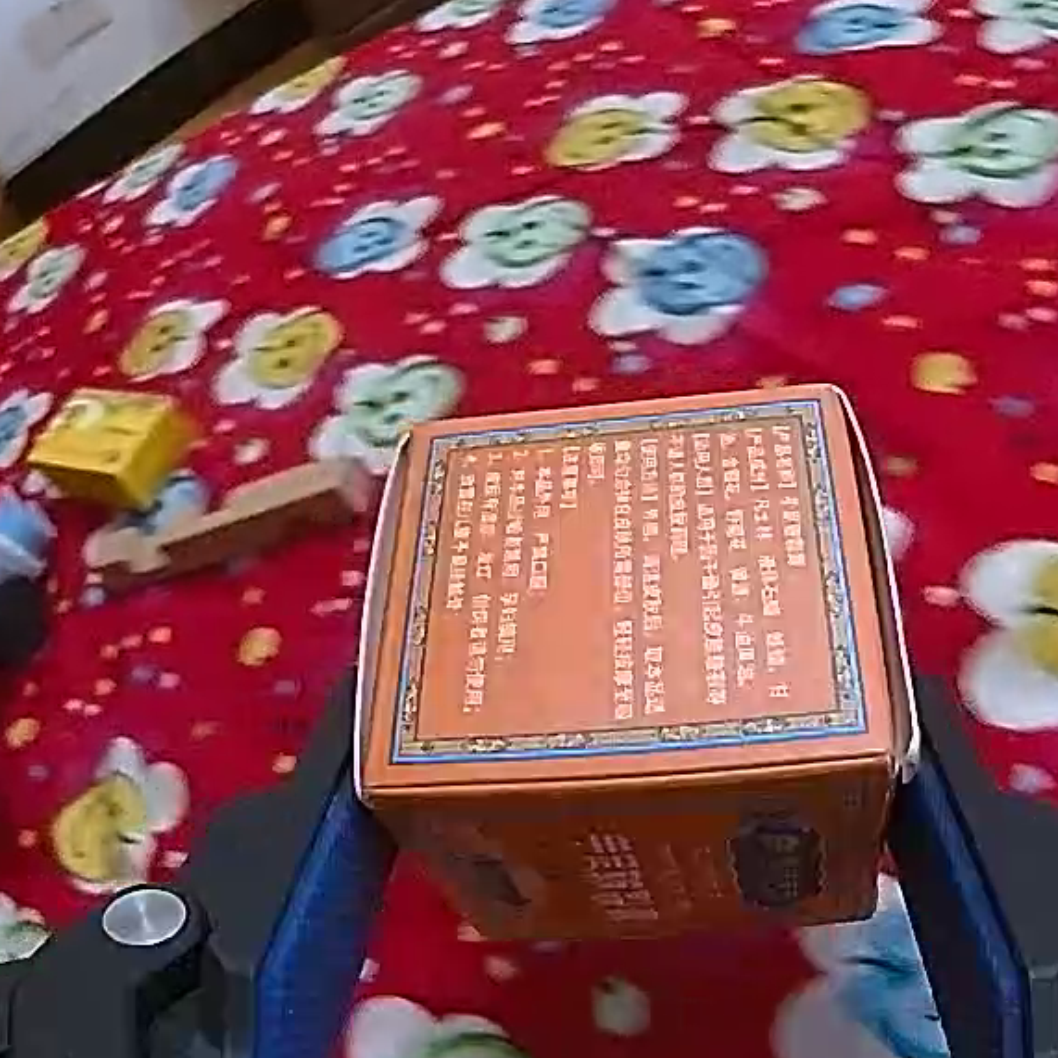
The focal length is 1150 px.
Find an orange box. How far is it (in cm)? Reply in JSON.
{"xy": [630, 645], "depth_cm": 9.9}
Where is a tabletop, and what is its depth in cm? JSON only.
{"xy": [1053, 321], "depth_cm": 19.9}
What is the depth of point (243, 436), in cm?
27.6
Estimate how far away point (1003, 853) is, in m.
0.084
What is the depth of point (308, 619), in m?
0.223
